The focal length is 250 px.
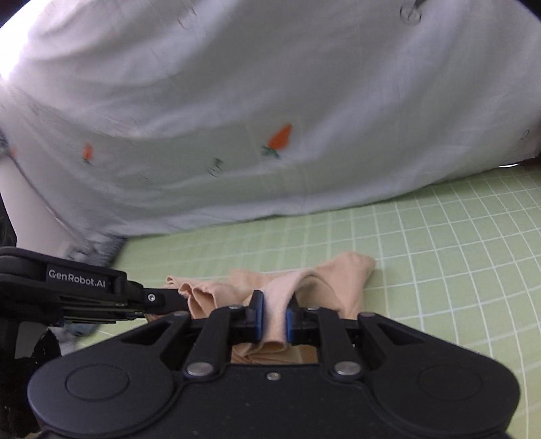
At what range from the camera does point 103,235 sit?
688 millimetres

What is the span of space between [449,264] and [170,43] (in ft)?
1.56

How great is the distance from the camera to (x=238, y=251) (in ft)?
1.47

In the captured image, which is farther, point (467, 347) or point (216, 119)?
point (216, 119)

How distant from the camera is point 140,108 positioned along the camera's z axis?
33.7cm

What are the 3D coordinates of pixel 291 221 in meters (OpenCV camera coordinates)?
(0.030, -0.020, 0.453)

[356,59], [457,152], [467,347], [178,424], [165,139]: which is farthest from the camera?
[165,139]

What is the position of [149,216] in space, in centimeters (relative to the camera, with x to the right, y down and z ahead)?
(-31.5, -4.0, 57.4)

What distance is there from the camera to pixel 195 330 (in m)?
0.08

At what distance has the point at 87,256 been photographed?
0.53 metres

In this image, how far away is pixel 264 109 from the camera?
313 mm

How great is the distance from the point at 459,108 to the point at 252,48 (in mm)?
278

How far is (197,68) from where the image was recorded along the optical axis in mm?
276

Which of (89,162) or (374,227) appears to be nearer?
(374,227)

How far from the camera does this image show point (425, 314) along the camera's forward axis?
0.772 feet

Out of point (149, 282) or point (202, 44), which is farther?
point (149, 282)

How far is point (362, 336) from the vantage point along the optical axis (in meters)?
0.08

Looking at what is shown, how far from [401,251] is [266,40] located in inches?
12.82

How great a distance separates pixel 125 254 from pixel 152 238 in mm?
107

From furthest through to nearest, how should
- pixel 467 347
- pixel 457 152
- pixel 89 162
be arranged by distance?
pixel 89 162, pixel 457 152, pixel 467 347

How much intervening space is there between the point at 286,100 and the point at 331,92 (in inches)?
2.36

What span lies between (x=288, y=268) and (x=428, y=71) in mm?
337

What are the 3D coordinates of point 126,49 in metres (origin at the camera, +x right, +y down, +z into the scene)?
(-0.230, -0.282, 0.256)
